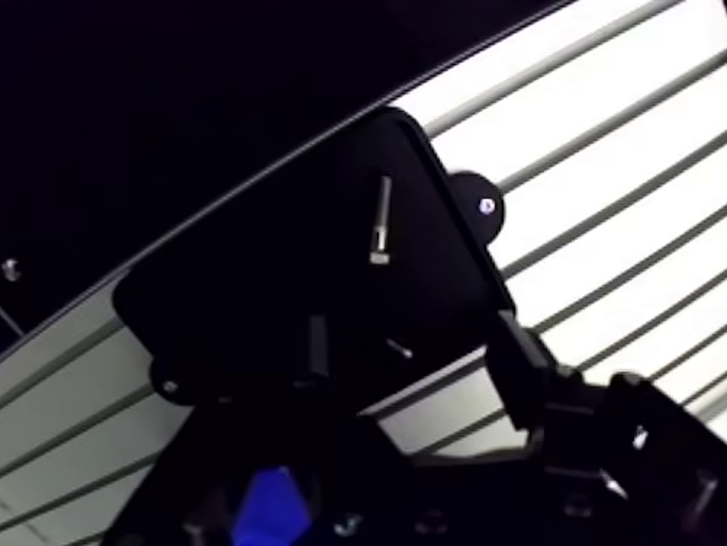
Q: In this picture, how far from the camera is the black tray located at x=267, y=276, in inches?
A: 12.3
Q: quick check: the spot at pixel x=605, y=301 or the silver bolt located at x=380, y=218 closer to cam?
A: silver bolt located at x=380, y=218
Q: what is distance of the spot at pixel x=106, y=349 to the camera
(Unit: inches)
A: 13.0
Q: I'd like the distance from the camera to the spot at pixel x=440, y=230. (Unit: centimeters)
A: 31.1
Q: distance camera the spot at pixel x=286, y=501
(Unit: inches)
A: 14.0
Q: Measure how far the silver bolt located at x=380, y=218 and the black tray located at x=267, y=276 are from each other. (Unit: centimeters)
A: 7.2
